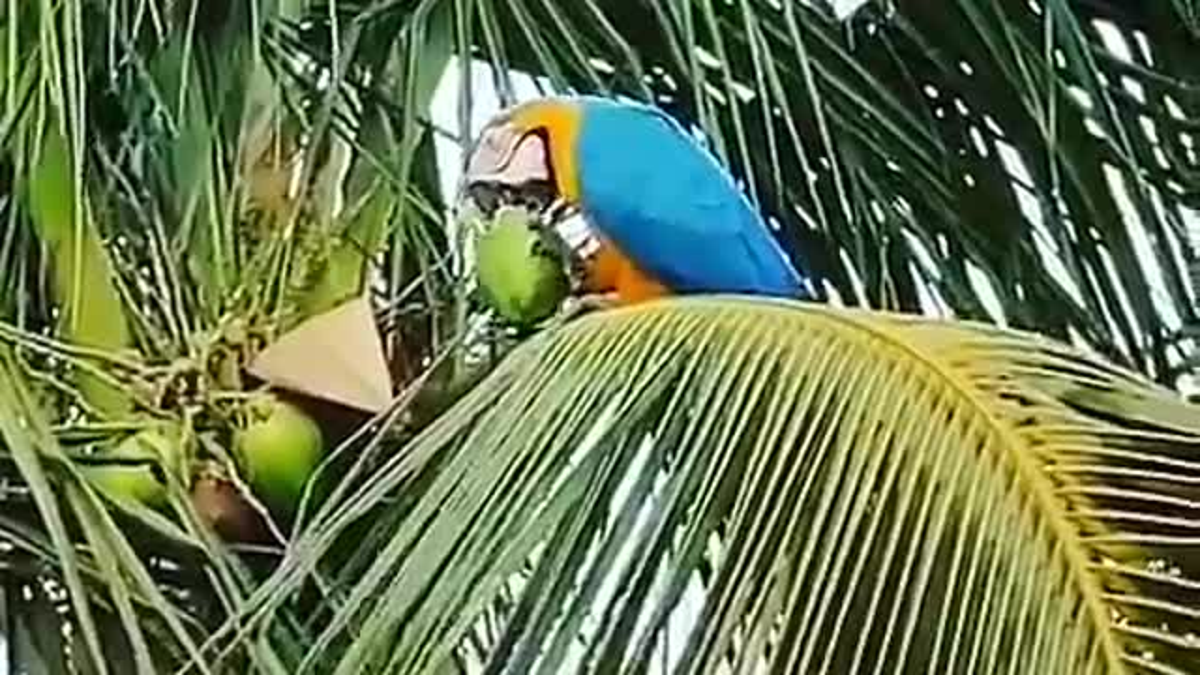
Is the breadth of the green coconut near (x=520, y=269) smaller than 0.57 feet? (yes/no)
Answer: Yes
is the macaw near (x=629, y=201) thinner than 0.9 feet across
(yes/no)
Answer: Yes
